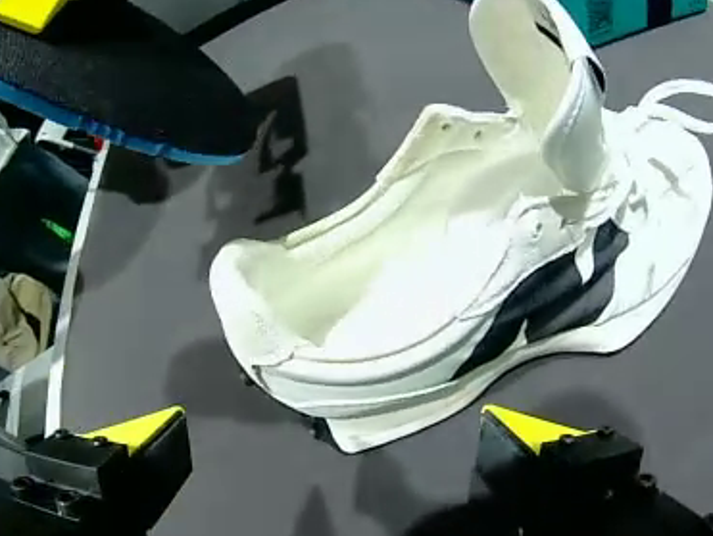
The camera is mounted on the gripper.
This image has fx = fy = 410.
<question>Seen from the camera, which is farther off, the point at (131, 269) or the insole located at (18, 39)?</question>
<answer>The more distant is the point at (131, 269).</answer>
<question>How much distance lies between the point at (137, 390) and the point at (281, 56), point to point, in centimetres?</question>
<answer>49.3 cm</answer>
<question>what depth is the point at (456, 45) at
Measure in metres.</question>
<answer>The point at (456, 45) sits about 0.405 m away.</answer>
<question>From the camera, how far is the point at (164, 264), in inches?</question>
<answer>Roughly 14.1 in.</answer>
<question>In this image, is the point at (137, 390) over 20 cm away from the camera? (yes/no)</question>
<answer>yes</answer>
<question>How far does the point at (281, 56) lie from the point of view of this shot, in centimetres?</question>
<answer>The depth is 54.2 cm.</answer>
